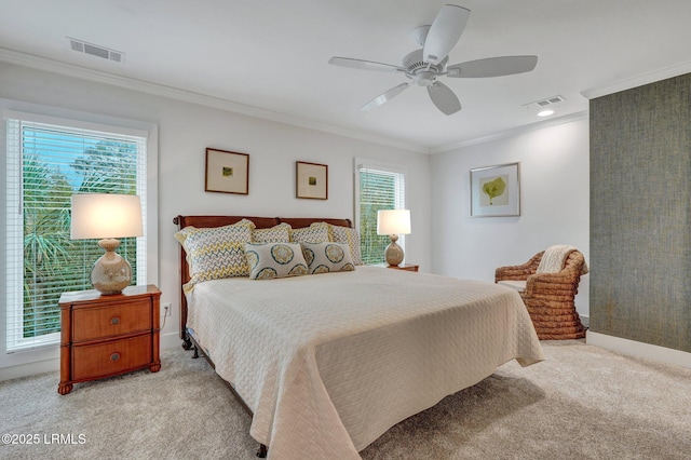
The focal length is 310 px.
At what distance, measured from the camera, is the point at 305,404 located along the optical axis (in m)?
1.21

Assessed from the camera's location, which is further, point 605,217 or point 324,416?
point 605,217

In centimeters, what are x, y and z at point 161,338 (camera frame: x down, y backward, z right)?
(102, -294, -172)

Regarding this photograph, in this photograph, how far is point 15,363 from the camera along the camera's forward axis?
2.36 m

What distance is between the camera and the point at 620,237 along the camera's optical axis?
2883 mm

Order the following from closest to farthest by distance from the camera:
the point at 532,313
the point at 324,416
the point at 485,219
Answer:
the point at 324,416 < the point at 532,313 < the point at 485,219

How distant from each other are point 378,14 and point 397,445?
8.10ft

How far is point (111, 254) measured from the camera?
2.38m

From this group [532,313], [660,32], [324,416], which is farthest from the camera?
[532,313]

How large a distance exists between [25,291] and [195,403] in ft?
5.56

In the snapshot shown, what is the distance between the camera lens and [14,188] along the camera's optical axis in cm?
238

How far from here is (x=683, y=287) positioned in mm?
2549

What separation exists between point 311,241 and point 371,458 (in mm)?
2154

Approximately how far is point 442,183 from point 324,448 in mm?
4693

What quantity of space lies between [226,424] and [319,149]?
10.4 ft

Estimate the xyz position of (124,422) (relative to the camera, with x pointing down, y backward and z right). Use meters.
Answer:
(1.10, -1.80, -1.27)

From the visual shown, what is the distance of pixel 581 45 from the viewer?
90.4 inches

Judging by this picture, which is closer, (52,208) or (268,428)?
(268,428)

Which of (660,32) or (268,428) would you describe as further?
(660,32)

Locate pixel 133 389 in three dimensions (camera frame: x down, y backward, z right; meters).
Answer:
(1.10, -2.17, -1.47)

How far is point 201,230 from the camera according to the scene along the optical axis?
2.87 metres

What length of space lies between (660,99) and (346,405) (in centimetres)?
351

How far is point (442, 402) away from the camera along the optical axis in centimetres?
202
